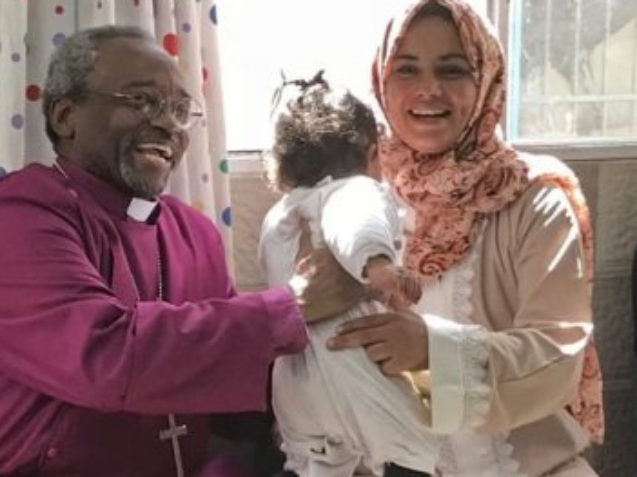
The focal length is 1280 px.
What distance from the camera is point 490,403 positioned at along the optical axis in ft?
7.23

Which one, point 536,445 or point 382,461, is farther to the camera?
point 536,445

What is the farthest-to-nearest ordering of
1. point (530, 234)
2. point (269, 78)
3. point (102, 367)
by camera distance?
point (269, 78), point (530, 234), point (102, 367)

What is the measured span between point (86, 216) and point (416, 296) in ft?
1.85

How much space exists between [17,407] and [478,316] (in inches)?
34.9

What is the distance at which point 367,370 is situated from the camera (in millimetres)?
2065

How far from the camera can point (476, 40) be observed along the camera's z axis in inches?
97.2

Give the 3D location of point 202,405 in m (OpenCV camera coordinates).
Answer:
(-0.18, 0.26, 2.02)

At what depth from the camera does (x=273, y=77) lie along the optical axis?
2891 mm

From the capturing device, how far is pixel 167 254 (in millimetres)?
2280

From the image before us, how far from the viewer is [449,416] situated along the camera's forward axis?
2.11 meters

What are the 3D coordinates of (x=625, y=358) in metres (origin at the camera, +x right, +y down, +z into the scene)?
(0.75, 0.29, 3.08)

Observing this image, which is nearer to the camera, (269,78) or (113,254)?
(113,254)

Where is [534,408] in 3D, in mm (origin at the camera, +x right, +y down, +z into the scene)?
(389, 307, 2288)

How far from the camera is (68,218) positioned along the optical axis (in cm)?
210

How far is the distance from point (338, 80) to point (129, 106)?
14.4 inches

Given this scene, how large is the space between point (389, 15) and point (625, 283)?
2.81 feet

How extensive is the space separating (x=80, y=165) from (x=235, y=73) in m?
0.73

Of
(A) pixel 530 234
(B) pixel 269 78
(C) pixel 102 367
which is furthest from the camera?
(B) pixel 269 78

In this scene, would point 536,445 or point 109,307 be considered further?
point 536,445

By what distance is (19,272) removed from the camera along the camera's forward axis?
202 centimetres

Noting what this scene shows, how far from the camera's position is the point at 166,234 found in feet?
7.53

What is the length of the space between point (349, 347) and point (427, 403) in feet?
0.54
